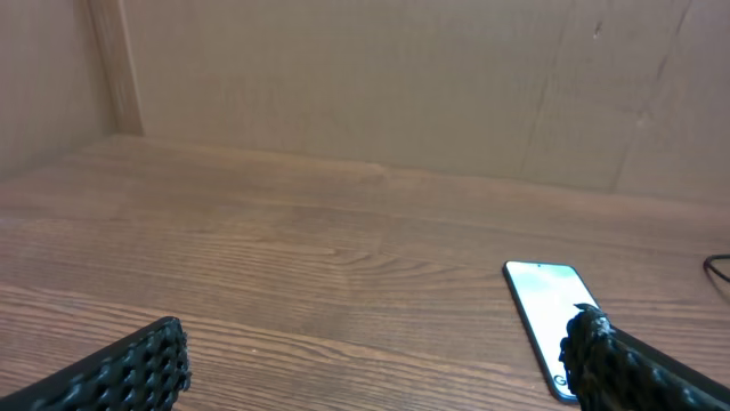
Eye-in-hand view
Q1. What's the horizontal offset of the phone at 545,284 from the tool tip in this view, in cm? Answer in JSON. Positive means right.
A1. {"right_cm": 17.9}

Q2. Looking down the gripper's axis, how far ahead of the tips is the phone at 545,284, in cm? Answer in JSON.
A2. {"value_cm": 22.5}

